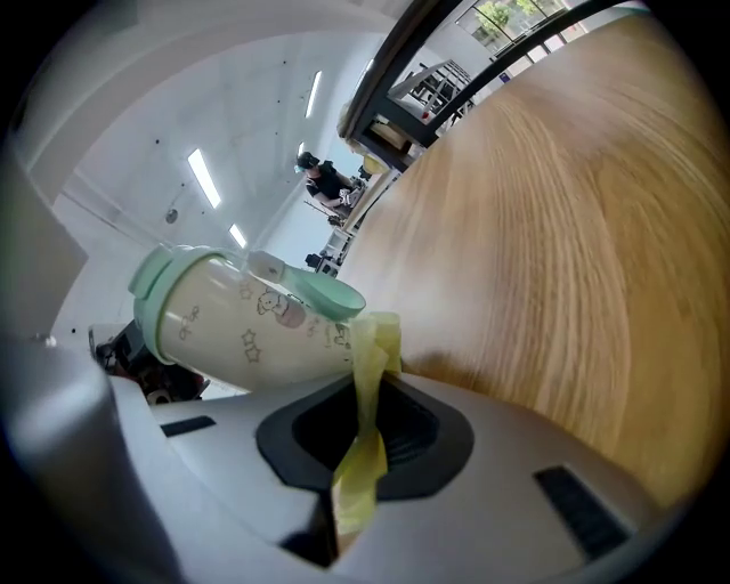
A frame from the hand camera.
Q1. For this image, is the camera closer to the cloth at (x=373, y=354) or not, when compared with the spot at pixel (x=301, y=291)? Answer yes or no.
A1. yes

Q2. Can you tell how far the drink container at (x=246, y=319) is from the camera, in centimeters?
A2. 9.0 cm

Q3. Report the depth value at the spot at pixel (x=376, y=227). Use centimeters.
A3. 40.9 cm

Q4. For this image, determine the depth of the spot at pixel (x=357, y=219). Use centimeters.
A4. 136.8 cm

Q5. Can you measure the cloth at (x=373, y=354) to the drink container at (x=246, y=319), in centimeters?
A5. 7.8 cm

